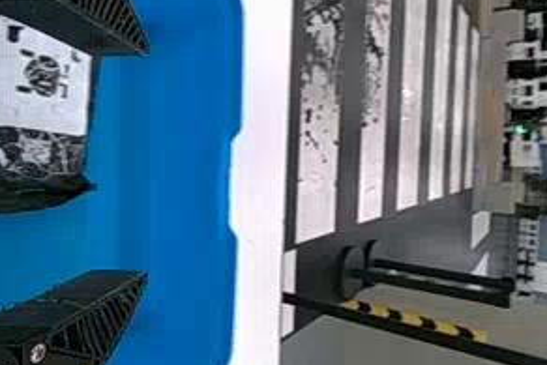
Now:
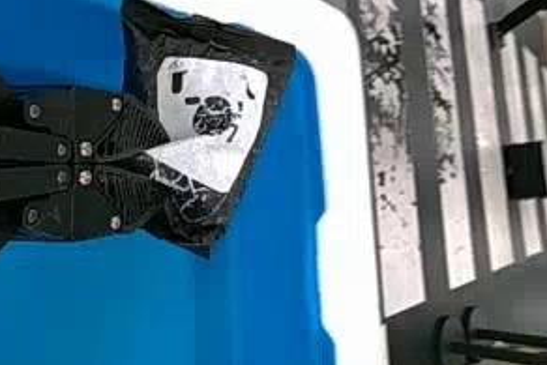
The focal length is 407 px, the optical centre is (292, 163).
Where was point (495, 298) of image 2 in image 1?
[395, 234]
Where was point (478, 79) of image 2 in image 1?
[412, 31]
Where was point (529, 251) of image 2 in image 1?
[431, 196]
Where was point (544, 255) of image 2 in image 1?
[443, 200]
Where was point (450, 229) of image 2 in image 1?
[365, 169]
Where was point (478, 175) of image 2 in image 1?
[398, 122]
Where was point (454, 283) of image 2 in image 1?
[361, 218]
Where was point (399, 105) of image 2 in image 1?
[334, 46]
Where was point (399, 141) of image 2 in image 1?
[330, 82]
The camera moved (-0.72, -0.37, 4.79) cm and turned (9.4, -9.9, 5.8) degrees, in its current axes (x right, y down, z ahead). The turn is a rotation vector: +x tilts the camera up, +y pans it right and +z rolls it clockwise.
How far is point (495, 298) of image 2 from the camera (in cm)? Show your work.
Same point in image 1: (395, 234)
Lens distortion: small
With the camera's turn undone = (395, 234) rotated by (-9.4, 9.9, -5.8) degrees = (492, 297)
Shift in x = 492 - 495 = -3 px, too small to triangulate
Depth ≈ 286.2 cm
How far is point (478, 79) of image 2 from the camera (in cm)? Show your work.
Same point in image 1: (412, 31)
Lens distortion: small
With the camera's turn undone = (412, 31) rotated by (-9.4, 9.9, -5.8) degrees = (475, 81)
Shift in x = 475 - 478 = -3 px, too small to triangulate
Depth ≈ 320.2 cm
